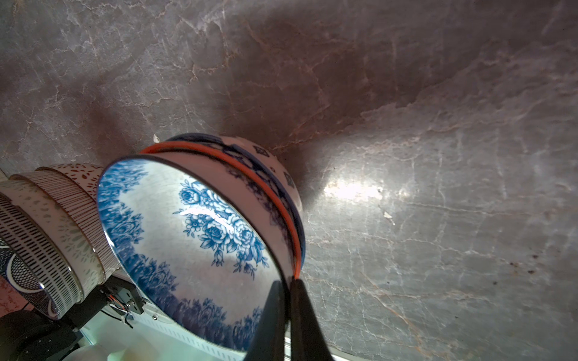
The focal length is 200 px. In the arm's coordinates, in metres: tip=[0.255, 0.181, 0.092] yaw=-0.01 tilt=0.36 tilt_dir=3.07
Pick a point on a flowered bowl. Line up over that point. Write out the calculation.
Flowered bowl: pixel (188, 234)
Where the gripper would land: (322, 200)
Gap right in the image ≈ -0.090 m
Gap up in the image ≈ -0.015 m
Image right, in the arm's axes = (cos(yaw), sin(yaw)) = (cos(-0.01), sin(-0.01)) = (1.000, -0.010)
Image up, in the arm's axes = (-sin(yaw), cos(yaw)) = (0.010, 1.000)
Move = gap right × image right + gap up × image up = -0.090 × (1.000, -0.010) + (-0.015) × (0.010, 1.000) = (-0.090, -0.014) m
Goal = tip + move = (0.255, 0.181) + (-0.090, -0.014) = (0.165, 0.167) m
Length of the move = √((-0.090)² + (-0.014)²) = 0.091 m
Lined up before moving (within 0.02 m)? 0.091 ≥ 0.02, so no
